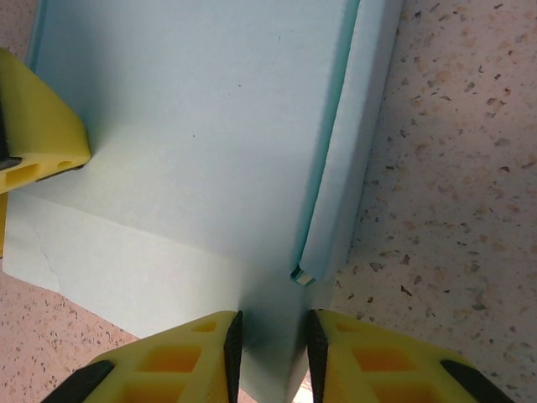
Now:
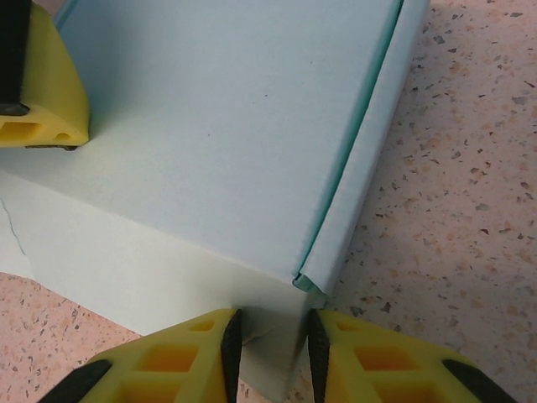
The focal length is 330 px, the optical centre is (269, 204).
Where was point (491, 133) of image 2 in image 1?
[510, 53]
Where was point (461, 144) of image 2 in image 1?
[475, 73]
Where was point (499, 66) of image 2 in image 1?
out of view
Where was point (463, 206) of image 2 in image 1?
[480, 144]
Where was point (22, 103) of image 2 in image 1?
moved
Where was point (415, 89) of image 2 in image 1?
[418, 14]
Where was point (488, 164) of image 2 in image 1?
[508, 90]
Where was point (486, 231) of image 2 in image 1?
[507, 168]
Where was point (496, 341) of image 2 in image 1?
[520, 281]
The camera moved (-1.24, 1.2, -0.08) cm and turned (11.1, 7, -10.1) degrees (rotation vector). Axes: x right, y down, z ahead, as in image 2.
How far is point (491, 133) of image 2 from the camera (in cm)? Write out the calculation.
Match in image 1: (510, 53)
Lens distortion: small
Without the rotation = (510, 53) rotated by (-11.1, -7, 10.1) degrees = (457, 168)
Parallax in y = 168 - 133 = 35 px
Pixels from centre = 168 - 204 = -36 px
Depth = (focal length · move down - pixels from centre · move ahead) / parallax = (330 · 1.2 - (-36) · (-0.08)) / 35 = (396 - 2.88) / 35 = 393.12 / 35 = 11.2 cm
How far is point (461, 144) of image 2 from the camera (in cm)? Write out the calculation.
Match in image 1: (475, 73)
Lens distortion: small
Without the rotation = (475, 73) rotated by (-11.1, -7, 10.1) degrees = (427, 178)
Parallax in x = 427 - 461 = -34 px
Pixels from centre = 427 - 269 = 158 px
Depth = (focal length · move right - pixels from centre · move ahead) / parallax = (330 · (-1.24) - 158 · (-0.08)) / (-34) = (-409.2 - (-12.64)) / (-34) = -396.56 / (-34) = 11.7 cm
